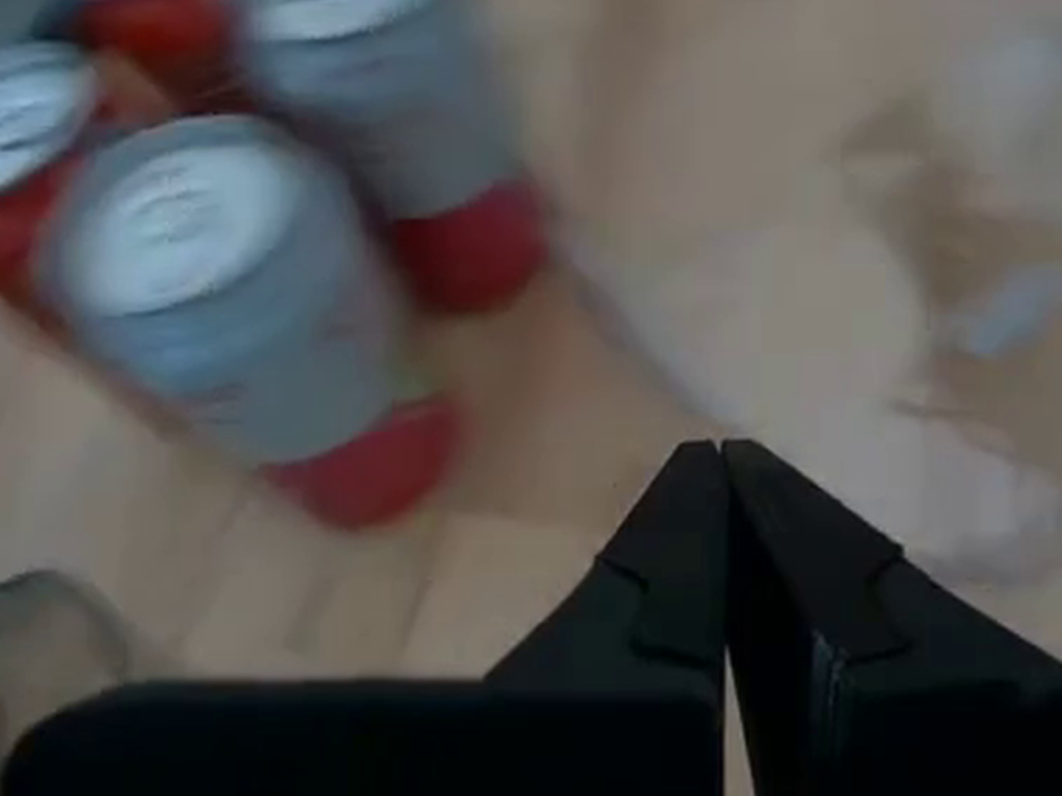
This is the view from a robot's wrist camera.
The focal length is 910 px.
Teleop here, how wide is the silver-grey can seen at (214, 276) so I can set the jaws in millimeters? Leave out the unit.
66
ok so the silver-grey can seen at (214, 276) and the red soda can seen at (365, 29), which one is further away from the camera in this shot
red soda can
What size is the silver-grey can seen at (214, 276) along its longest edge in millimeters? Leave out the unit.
112
